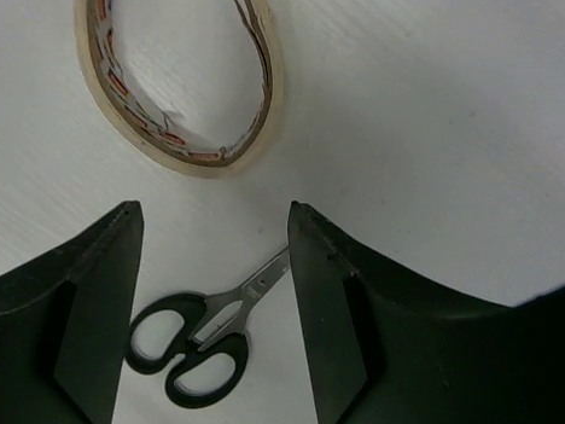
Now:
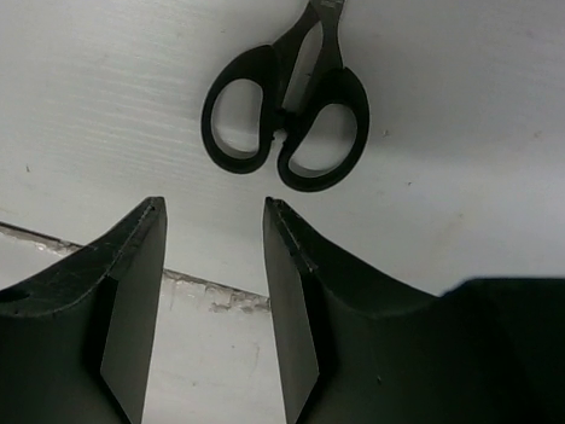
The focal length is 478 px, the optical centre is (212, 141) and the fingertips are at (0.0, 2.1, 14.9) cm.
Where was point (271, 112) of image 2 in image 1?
[182, 339]
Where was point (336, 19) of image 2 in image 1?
[252, 305]
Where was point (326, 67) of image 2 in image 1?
[232, 329]
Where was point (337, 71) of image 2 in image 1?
[237, 335]
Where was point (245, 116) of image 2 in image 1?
[161, 334]
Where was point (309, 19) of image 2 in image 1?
[236, 296]
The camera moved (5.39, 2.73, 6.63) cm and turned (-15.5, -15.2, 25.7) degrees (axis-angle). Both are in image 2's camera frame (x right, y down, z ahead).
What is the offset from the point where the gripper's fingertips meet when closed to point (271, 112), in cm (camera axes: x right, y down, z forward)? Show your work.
Same point in image 1: (182, 339)
Lens distortion: small
Without the rotation = (182, 339) rotated by (15.5, 15.2, -25.7) degrees = (363, 174)
Disparity in x = 363 - 271 = 92 px
Pixels from centre = 363 - 212 = 151 px
Depth = (focal length × move right - pixels from centre × move ahead) / disparity = (478 × 5.39 - 151 × 6.63) / 92 = (2576.42 - 1001.13) / 92 = 1575.29 / 92 = 17.1 cm
Right of the camera = (x - centre x) × depth / focal length = (271 - 212) × 17.1 / 478 = 2.1 cm
Down from the camera = (y - centre y) × depth / focal length = (112 - 141) × 17.1 / 478 = -1.0 cm
From the fingertips = (right, down, depth) - fingertips = (2.1, -1.0, 17.1) - (0.0, 2.1, 14.9) = (2.1, -3.1, 2.2) cm
Is that point where the fingertips would close? no
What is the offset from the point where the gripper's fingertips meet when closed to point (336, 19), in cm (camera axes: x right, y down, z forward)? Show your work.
Same point in image 1: (252, 305)
Lens distortion: small
Without the rotation = (252, 305) rotated by (15.5, 15.2, -25.7) degrees = (419, 117)
Disparity in y = 117 - 19 = 98 px
Pixels from centre = 117 - 141 = -24 px
Depth = (focal length × move down - pixels from centre × move ahead) / disparity = (478 × 2.73 - (-24) × 6.63) / 98 = (1304.94 - (-159.12)) / 98 = 1464.06 / 98 = 14.9 cm
Right of the camera = (x - centre x) × depth / focal length = (336 - 212) × 14.9 / 478 = 3.9 cm
Down from the camera = (y - centre y) × depth / focal length = (19 - 141) × 14.9 / 478 = -3.8 cm
From the fingertips = (right, down, depth) - fingertips = (3.9, -3.8, 14.9) - (0.0, 2.1, 14.9) = (3.9, -5.9, 0.0) cm
Is that point where the fingertips would close? no
